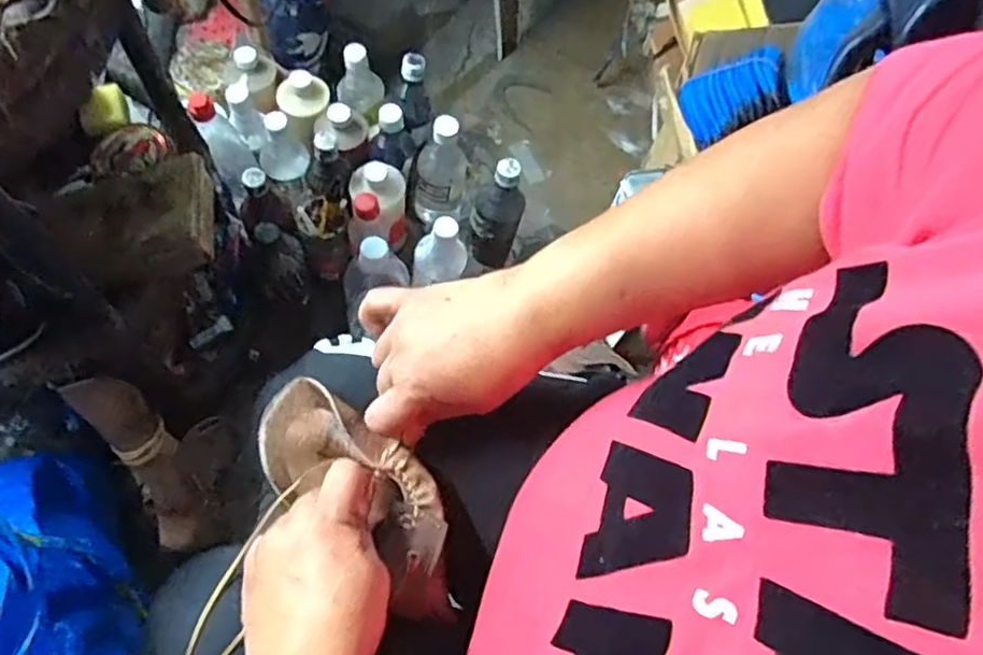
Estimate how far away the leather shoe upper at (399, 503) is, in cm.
41.7
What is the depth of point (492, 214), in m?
0.869
